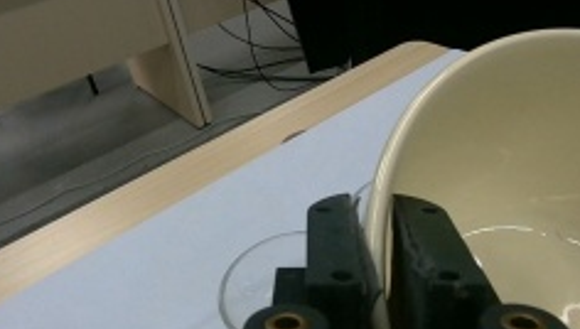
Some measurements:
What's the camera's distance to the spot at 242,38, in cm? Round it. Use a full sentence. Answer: The range from the camera to the spot at 242,38 is 253 centimeters.
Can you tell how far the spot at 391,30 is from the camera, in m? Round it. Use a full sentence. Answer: Seen from the camera, the spot at 391,30 lies at a depth of 1.64 meters.
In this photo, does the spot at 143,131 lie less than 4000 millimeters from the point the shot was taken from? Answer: Yes.
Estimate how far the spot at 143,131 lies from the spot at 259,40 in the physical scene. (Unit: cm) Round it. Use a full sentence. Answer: A straight line from the spot at 259,40 to the spot at 143,131 would be 77 centimeters long.
